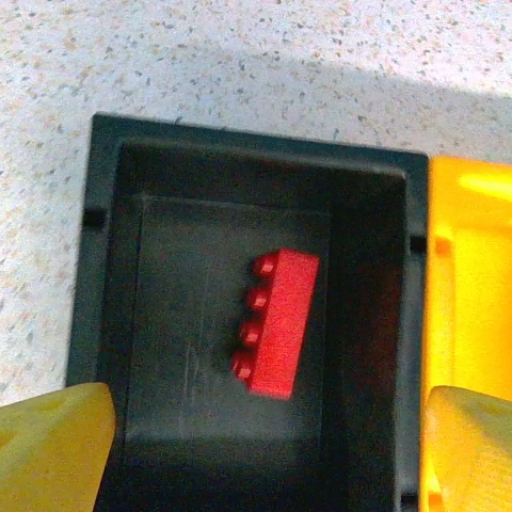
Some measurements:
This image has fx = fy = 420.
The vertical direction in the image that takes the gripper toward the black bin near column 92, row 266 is up.
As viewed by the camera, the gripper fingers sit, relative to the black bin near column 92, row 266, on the right.
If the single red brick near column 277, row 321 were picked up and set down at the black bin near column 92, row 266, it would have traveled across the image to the left.
